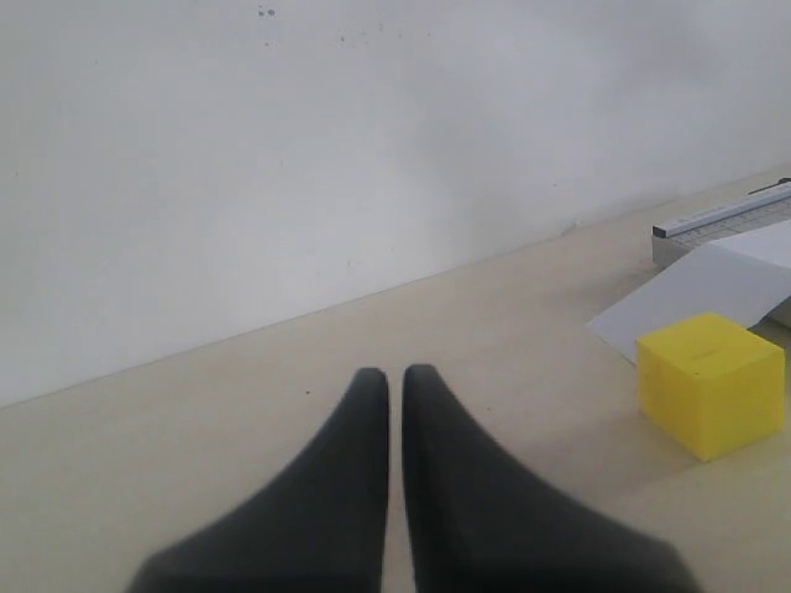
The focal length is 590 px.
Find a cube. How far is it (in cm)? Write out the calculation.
Location: (712, 377)
Edge pixels: (711, 314), (711, 458)
Span in pixels = 458 − 314 = 144 px
True span ≈ 9.3 cm
Depth = focal length × true span ÷ span in pixels = 590 × 9.3 ÷ 144 = 38.1 cm
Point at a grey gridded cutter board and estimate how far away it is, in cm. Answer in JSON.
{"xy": [764, 206], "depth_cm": 60.5}
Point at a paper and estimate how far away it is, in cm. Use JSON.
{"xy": [734, 277], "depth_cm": 49.4}
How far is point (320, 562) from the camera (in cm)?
5.2
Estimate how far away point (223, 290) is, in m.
0.671
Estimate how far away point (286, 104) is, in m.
0.620
